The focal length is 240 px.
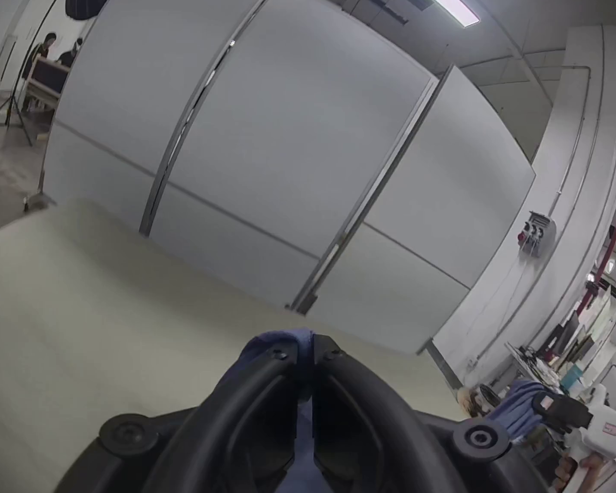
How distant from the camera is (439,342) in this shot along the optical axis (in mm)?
2352

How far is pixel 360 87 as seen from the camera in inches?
40.85

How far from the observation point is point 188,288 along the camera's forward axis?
0.778 m

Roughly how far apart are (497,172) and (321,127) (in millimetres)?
1265

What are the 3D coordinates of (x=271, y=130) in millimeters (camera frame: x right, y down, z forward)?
(-176, -561, 1084)

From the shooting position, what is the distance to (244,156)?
1.117 m

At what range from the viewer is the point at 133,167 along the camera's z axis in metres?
1.039

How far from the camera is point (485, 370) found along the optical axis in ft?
5.648

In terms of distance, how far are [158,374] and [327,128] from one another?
1.186 meters

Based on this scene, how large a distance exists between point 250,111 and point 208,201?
1.654 ft

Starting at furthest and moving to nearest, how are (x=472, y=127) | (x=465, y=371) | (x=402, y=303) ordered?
(x=465, y=371) > (x=402, y=303) > (x=472, y=127)

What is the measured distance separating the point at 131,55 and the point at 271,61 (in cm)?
78.3

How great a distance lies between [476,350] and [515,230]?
1.301 meters

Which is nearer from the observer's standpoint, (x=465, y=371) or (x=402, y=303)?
(x=402, y=303)

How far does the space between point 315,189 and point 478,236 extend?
4.048ft

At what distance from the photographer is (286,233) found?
1.299 m

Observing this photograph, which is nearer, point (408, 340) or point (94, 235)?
point (94, 235)

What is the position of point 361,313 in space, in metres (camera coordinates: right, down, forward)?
(0.350, 0.445, 1.559)

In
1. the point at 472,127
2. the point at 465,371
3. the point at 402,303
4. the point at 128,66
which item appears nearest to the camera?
the point at 128,66

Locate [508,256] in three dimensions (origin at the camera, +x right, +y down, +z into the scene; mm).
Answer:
(2068, 130, 1978)

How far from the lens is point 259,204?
1222mm

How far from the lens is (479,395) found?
50.56 inches

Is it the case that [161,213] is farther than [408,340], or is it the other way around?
[408,340]
